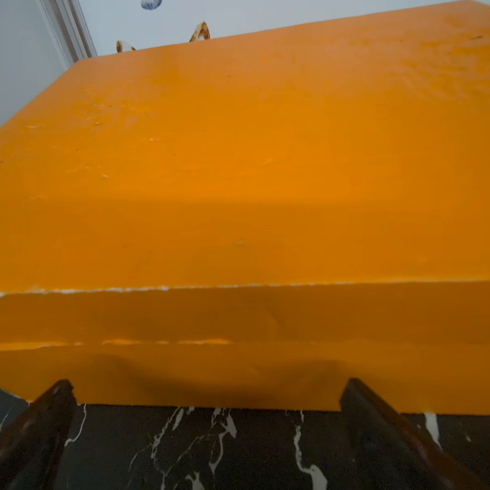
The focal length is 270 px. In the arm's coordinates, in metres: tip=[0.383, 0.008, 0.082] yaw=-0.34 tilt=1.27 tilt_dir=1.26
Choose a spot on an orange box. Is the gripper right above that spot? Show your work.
Orange box: at (252, 218)
Where the gripper would land: (226, 443)
Error right in the picture ≈ 0.018 m
Error up in the picture ≈ 0.035 m
Picture right, in the arm's axes = (cos(yaw), sin(yaw)) = (cos(-0.34), sin(-0.34)) = (0.943, -0.333)
Picture up, in the arm's axes = (-sin(yaw), cos(yaw)) = (0.333, 0.943)
Move = error right × picture right + error up × picture up = 0.018 × (0.943, -0.333) + 0.035 × (0.333, 0.943) = (0.029, 0.027) m
Target = tip + move = (0.383, 0.008) + (0.029, 0.027) = (0.412, 0.035) m
Length of the move = √(0.029² + 0.027²) = 0.040 m
Lined up (within 0.02 m)? 0.040 ≥ 0.02, so no
